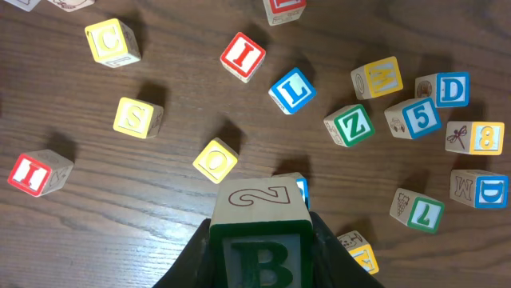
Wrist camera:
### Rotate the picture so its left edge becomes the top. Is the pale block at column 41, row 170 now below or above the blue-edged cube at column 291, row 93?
above

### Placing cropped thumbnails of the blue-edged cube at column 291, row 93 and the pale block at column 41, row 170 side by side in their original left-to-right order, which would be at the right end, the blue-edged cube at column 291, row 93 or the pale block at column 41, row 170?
the blue-edged cube

